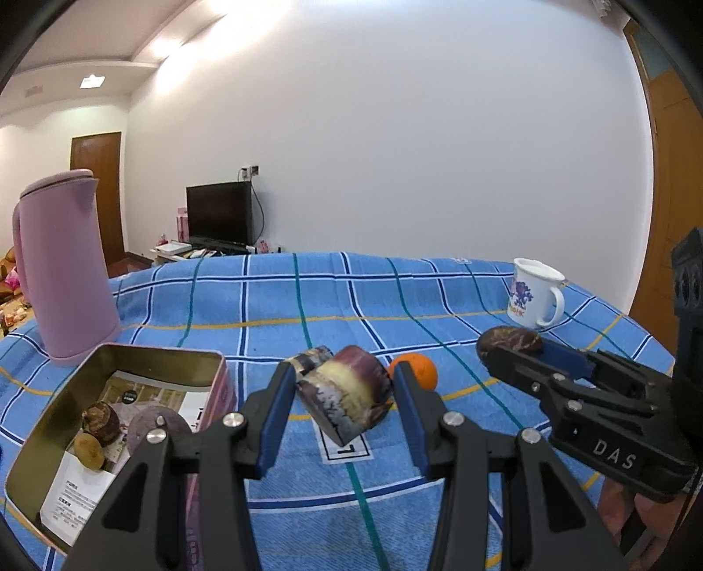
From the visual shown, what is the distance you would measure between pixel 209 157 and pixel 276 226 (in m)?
0.96

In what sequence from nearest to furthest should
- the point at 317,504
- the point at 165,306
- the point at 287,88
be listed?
the point at 317,504 → the point at 165,306 → the point at 287,88

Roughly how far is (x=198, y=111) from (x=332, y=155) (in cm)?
154.9

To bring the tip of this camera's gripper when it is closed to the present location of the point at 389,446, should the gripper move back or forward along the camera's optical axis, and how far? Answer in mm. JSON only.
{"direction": "forward", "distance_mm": 51}

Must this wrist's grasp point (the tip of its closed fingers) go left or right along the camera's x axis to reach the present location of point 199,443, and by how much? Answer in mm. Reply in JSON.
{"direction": "left", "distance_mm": 46}

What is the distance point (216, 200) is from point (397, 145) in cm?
130.8

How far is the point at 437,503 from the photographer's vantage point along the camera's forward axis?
5.19 inches

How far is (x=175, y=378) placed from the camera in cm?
21.3

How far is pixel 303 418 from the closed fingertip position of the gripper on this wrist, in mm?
101

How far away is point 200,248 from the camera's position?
1907 mm

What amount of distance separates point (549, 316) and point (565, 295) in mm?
124

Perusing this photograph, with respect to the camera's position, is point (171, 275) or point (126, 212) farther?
point (126, 212)

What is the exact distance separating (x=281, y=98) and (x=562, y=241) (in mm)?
1881

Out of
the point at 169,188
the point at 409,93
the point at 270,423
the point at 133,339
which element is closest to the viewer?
the point at 270,423

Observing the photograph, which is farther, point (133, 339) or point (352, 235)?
point (352, 235)

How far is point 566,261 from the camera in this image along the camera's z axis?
1009 millimetres

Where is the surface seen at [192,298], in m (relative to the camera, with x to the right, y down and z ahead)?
(-0.214, -0.004, 0.337)

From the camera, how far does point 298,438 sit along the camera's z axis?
0.607ft

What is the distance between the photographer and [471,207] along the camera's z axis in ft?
3.85

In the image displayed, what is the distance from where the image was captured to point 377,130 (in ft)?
4.05

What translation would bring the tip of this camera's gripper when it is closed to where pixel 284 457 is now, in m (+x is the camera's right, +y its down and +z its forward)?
(-0.043, 0.078, 0.037)

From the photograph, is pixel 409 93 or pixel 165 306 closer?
pixel 165 306

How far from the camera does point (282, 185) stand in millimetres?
1601

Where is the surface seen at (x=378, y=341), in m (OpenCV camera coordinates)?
(0.040, 0.048, 0.315)

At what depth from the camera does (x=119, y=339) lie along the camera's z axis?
26.5 cm

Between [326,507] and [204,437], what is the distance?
0.377 ft

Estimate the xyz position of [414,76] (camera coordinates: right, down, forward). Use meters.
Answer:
(0.374, -1.200, 1.029)
